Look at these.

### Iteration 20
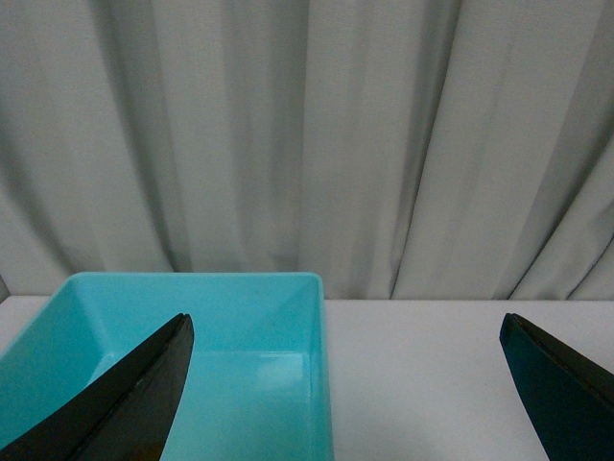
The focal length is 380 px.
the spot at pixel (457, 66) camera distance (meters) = 0.33
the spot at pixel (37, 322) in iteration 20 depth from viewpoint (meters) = 0.31
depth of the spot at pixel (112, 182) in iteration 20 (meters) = 0.39

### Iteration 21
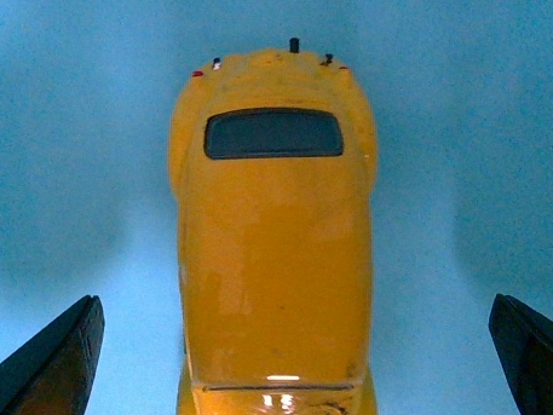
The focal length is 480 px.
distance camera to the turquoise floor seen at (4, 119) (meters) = 0.12
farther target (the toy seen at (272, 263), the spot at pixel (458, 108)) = spot at pixel (458, 108)
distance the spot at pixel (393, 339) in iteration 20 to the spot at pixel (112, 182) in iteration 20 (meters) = 0.35
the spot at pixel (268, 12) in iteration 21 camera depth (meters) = 0.12
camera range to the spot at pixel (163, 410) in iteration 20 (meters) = 0.08
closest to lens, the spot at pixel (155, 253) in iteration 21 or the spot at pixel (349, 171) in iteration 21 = spot at pixel (349, 171) in iteration 21
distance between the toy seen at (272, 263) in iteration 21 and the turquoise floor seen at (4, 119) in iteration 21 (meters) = 0.08
